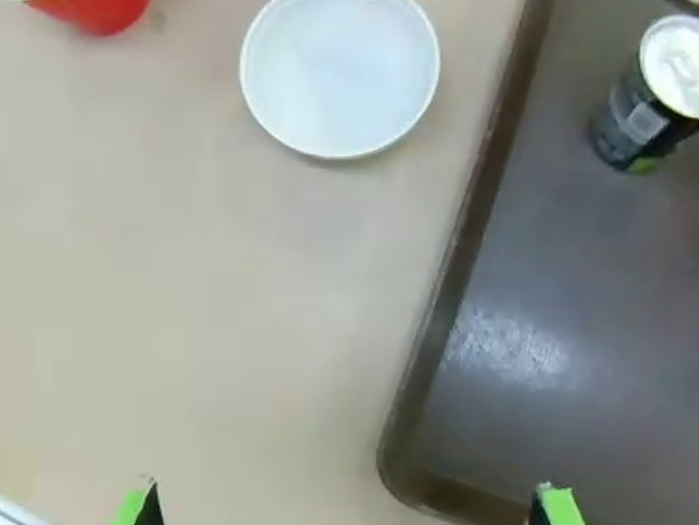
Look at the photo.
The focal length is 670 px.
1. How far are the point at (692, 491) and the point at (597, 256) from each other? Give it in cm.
I get 16.6 cm.
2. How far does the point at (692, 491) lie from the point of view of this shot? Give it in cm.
Close to 37.3 cm.
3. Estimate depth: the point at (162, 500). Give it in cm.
Estimated at 40.5 cm.
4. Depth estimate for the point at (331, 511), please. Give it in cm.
39.5 cm, roughly.
